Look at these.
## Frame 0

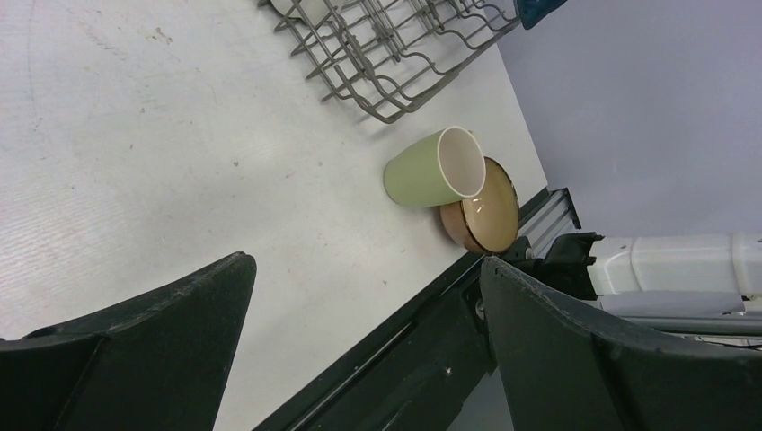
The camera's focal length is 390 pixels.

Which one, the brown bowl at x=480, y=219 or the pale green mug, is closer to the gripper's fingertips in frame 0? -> pale green mug
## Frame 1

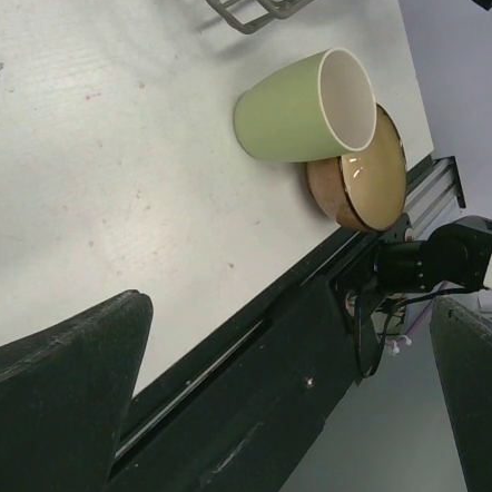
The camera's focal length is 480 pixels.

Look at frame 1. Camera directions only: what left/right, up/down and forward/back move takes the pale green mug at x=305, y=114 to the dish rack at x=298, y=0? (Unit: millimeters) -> 5 to the left; 93 up; 13 forward
